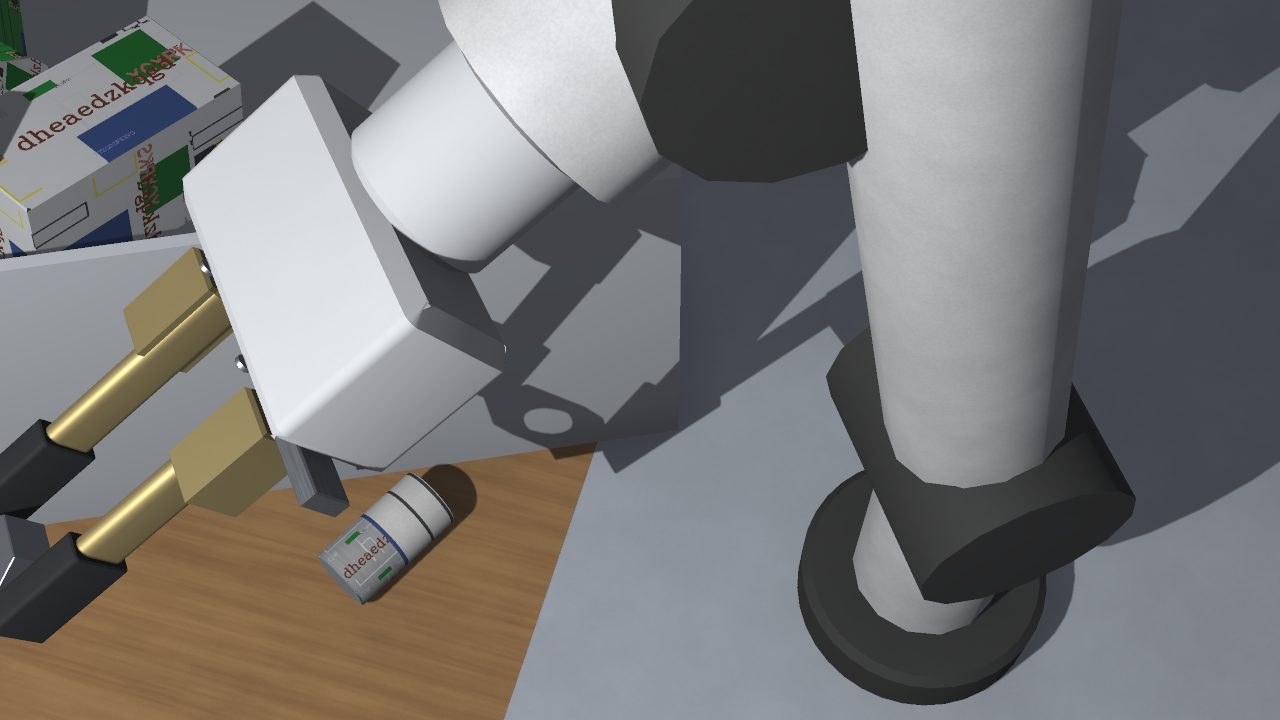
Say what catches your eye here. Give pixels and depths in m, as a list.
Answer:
- box (109,142): 0.676 m

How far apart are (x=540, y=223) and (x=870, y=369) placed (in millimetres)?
144

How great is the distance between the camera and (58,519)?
29.32 inches

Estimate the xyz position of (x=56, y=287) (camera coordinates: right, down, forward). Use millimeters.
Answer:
(-229, -28, 575)

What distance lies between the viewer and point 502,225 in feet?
1.173

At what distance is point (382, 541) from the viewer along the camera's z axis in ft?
2.315

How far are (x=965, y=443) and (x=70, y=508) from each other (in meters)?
0.467

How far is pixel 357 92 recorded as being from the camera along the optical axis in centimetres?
88.2

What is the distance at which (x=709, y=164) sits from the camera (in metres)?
0.345

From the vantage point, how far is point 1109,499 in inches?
21.13

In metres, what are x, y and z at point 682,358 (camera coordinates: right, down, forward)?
(0.023, -0.001, 0.790)

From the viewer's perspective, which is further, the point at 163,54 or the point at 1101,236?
the point at 1101,236

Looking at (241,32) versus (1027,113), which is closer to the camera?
(1027,113)

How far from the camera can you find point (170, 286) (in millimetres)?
398

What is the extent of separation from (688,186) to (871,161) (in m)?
0.485

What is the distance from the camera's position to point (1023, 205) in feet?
1.179

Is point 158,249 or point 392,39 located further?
point 392,39

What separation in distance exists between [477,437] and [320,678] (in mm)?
139
